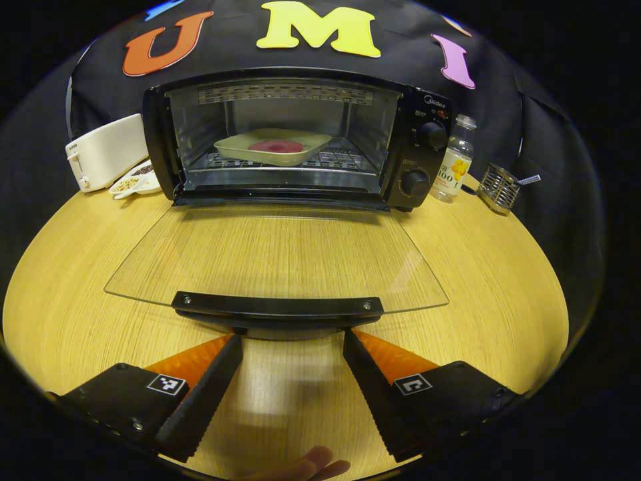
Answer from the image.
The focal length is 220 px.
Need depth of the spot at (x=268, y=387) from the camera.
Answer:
11.3 cm
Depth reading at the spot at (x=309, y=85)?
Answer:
23.1 cm
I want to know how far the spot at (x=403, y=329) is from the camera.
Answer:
15.9 cm
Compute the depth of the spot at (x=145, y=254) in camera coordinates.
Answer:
18.4 cm
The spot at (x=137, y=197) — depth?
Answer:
27.0 cm
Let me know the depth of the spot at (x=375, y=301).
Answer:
12.9 cm
